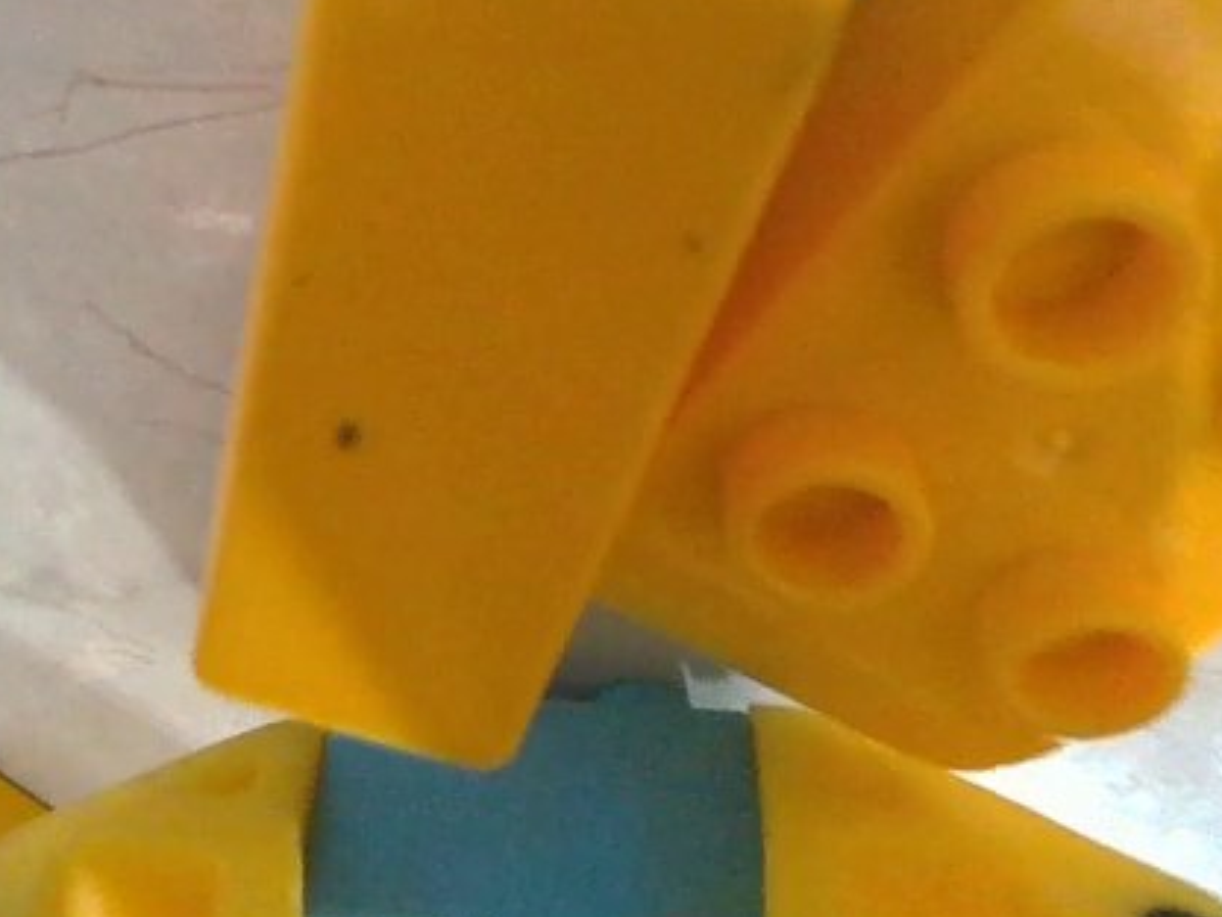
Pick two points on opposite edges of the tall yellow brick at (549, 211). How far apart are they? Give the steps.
Actual span: about 1.5 cm
Endpoints: (285, 123), (731, 272)
Apparent span = sqrt((731 - 285)^2 + (272 - 123)^2) = 470 px
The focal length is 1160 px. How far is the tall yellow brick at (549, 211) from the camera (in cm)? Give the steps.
Distance = focal length * actual span / apparent span = 1160 * 1.5 / 470 = 3.7 cm
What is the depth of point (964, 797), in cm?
7.5
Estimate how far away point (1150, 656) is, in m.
0.06
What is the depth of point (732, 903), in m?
0.06
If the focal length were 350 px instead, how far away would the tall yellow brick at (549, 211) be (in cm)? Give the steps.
Distance = focal length * actual span / apparent span = 350 * 1.5 / 470 = 1.1 cm
